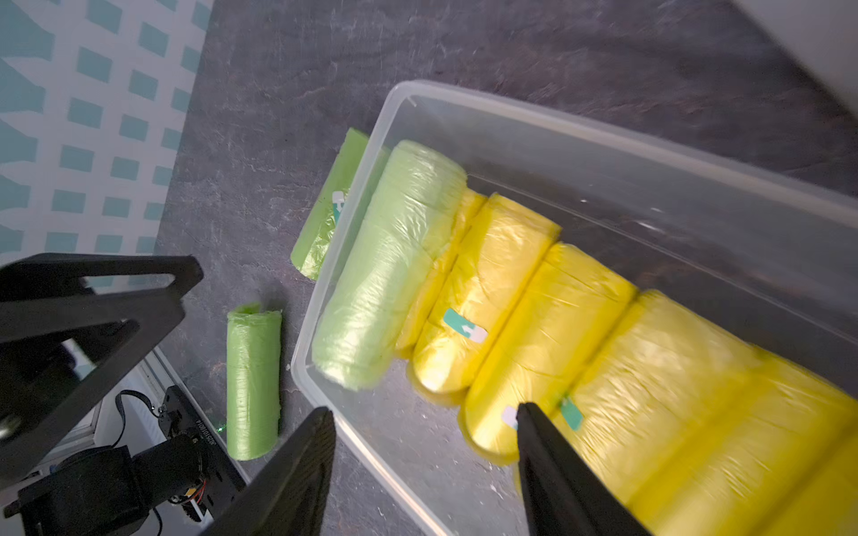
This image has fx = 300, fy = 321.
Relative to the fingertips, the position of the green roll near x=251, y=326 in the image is higher.
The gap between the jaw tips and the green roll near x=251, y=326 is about 0.28 meters.
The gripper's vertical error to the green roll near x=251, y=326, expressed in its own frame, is 0.11 meters down.
